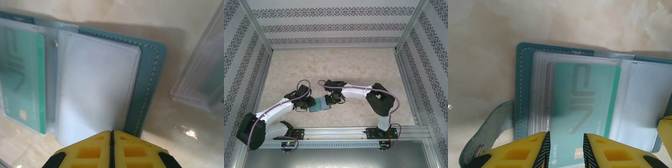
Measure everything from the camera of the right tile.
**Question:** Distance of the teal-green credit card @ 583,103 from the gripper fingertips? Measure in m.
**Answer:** 0.034 m

